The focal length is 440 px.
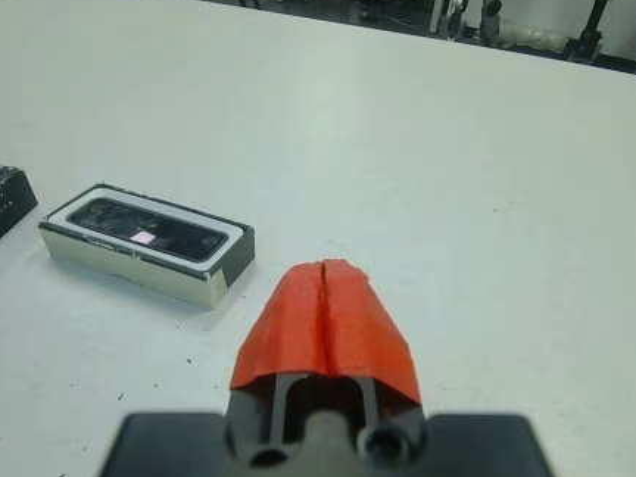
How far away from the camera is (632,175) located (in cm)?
35.4

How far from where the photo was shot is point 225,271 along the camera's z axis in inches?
8.78

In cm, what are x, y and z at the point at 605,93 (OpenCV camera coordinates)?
(30.6, -15.2, 49.5)

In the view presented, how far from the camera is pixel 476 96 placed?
0.47 metres

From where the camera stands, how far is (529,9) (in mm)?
3135

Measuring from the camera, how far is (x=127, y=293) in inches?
8.81

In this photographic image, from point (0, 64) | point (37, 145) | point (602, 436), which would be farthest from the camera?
point (0, 64)

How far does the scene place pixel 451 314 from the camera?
22.3 cm

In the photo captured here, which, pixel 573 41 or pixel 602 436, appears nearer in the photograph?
pixel 602 436

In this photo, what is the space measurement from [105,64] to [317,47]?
0.786ft

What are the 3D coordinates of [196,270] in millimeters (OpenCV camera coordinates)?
(-58, 15, 209)

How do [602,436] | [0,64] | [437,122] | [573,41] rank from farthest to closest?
[573,41] → [0,64] → [437,122] → [602,436]

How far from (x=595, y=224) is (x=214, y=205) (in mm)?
254

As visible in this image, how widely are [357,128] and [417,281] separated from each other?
19.8cm

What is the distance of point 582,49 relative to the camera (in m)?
2.90

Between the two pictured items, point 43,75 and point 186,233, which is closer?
point 186,233

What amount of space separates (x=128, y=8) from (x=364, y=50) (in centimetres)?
35.5

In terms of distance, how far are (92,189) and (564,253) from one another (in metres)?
0.28

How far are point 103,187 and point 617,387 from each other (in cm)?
28.9

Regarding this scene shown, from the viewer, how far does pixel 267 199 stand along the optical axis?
0.997 ft

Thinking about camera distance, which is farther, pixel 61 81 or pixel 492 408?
pixel 61 81

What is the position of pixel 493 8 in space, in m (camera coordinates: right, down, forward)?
(1.065, -1.374, 2.909)

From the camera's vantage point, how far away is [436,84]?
0.49 meters
